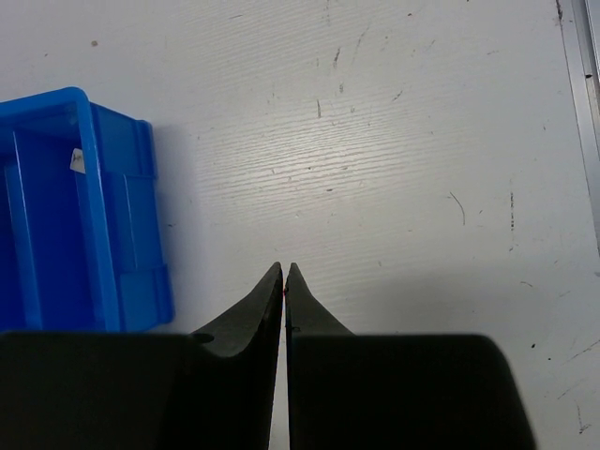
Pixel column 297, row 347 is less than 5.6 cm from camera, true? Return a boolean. True
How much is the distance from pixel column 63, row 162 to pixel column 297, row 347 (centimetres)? 38.5 cm.
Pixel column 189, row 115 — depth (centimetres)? 33.0 cm.
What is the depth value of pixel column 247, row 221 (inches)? 12.7 in.
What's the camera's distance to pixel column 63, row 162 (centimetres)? 34.0 cm.
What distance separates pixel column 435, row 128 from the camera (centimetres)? 28.8 cm.
